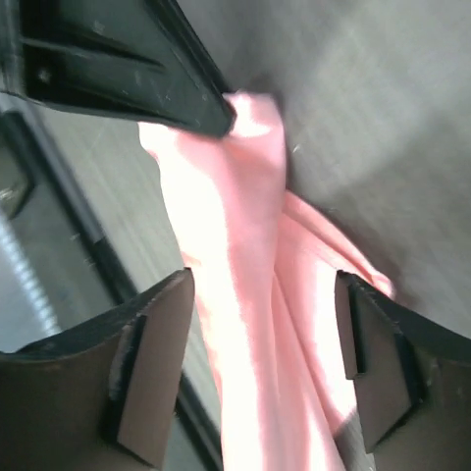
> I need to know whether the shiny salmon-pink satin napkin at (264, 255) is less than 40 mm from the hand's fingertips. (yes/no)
yes
